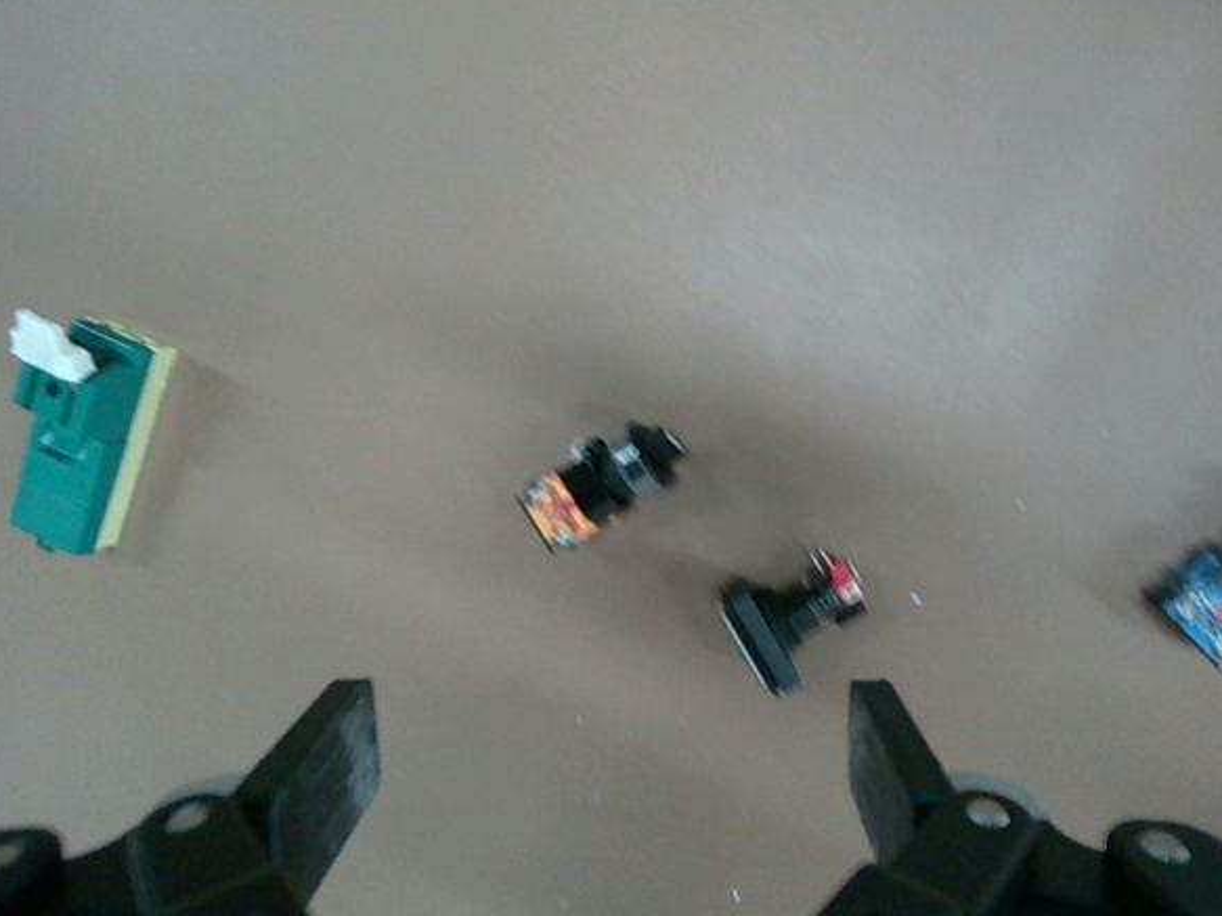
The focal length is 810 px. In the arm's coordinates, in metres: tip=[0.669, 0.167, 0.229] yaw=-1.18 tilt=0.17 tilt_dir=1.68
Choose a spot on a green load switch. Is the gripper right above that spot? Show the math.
Green load switch: at (93, 428)
Where the gripper would land: (717, 505)
Gap right in the picture ≈ -0.310 m
Gap up in the picture ≈ 0.039 m
Picture right, in the arm's axes = (cos(yaw), sin(yaw)) = (cos(-1.18), sin(-1.18)) = (0.381, -0.925)
Picture up, in the arm's axes = (-sin(yaw), cos(yaw)) = (0.925, 0.381)
Move = gap right · picture right + gap up · picture up = -0.310 · (0.381, -0.925) + 0.039 · (0.925, 0.381) = (-0.082, 0.302) m
New position = tip + move = (0.669, 0.167) + (-0.082, 0.302) = (0.587, 0.469) m
Distance to move = √((-0.082)² + 0.302²) = 0.313 m
Lined up (within 0.02 m)? 0.313 ≥ 0.02, so no
